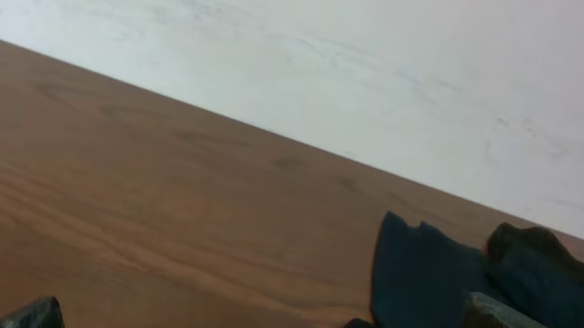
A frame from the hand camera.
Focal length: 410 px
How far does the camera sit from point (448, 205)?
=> Close to 0.604 m.
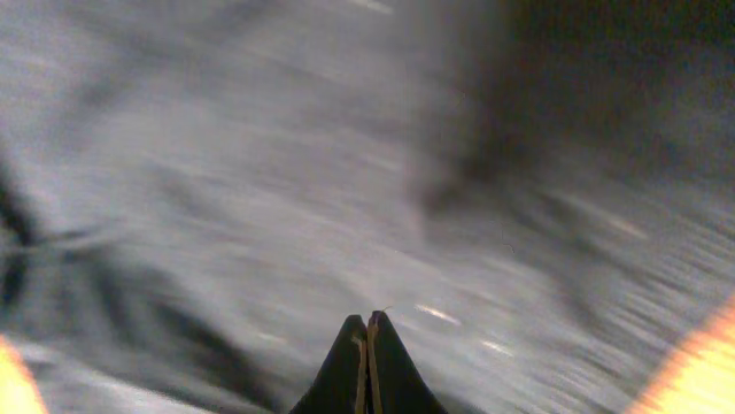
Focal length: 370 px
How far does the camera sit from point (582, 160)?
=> Close to 0.106 m.
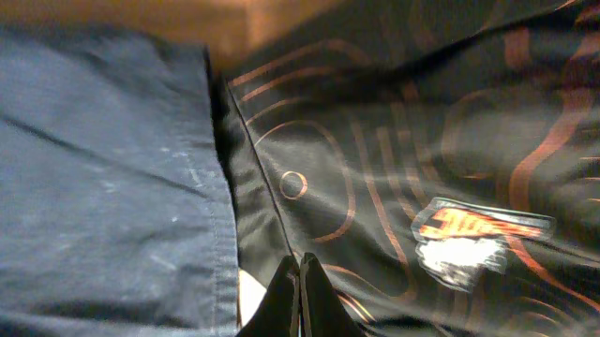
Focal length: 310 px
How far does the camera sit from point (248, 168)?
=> Close to 0.160 m.
